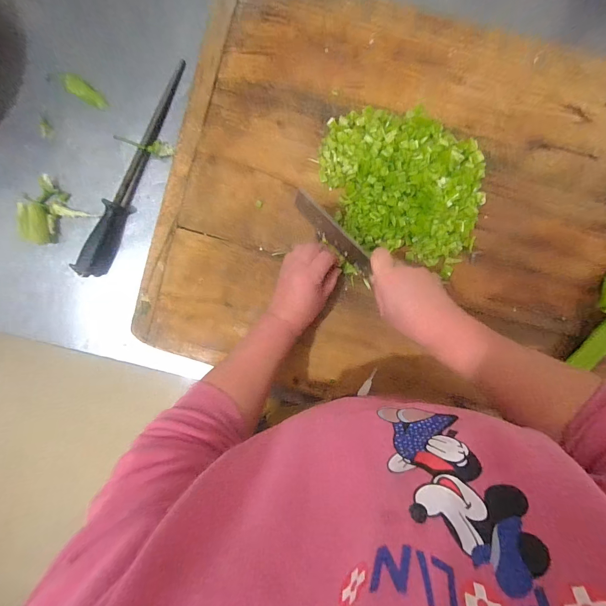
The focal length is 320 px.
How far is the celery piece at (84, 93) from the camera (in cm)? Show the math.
Opposite edges: (61, 77), (108, 105)
True size ≈ 9.1 cm
Size in pixels = √((108 − 61)² + (105 − 77)²) = 55 px
Depth = focal length × true size ÷ size in pixels = 320 × 9.1 ÷ 55 = 52.9 cm
